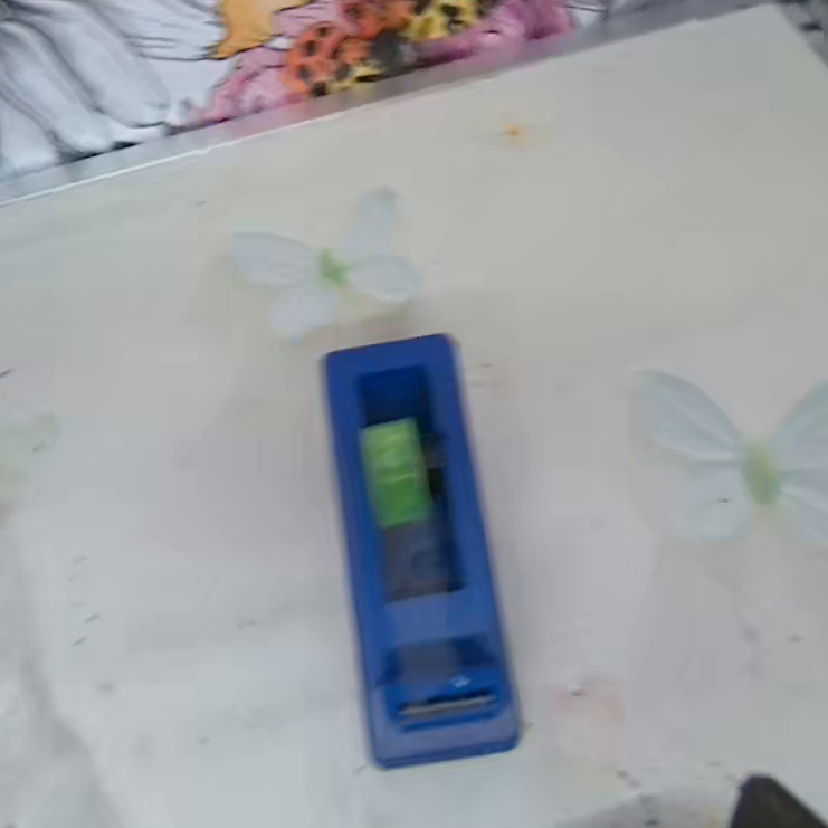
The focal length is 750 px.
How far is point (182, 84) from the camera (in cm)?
50.4
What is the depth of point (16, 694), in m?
0.331
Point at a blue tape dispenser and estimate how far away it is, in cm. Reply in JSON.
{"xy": [438, 700], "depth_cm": 27.3}
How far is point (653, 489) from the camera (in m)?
0.349
